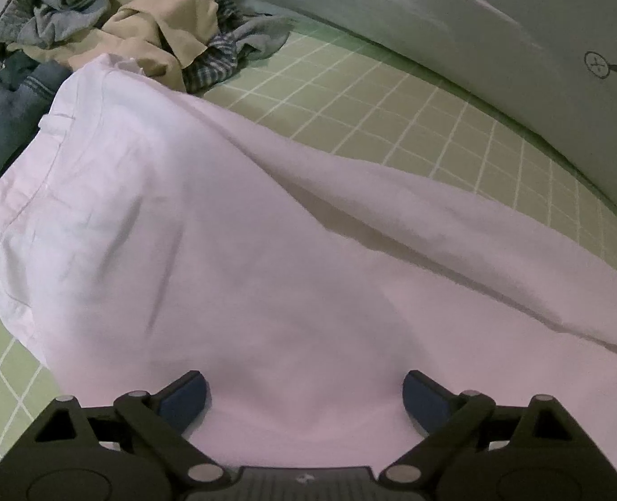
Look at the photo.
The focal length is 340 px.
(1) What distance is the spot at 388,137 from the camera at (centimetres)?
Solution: ~27.8 centimetres.
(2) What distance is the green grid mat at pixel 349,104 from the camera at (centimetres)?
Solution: ~30.3 centimetres.
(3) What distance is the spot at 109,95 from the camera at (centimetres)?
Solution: ~17.9 centimetres.
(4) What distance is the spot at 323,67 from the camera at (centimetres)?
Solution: ~34.4 centimetres.
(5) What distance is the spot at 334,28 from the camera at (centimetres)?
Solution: ~40.2 centimetres.
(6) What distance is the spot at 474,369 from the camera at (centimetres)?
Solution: ~15.4 centimetres.
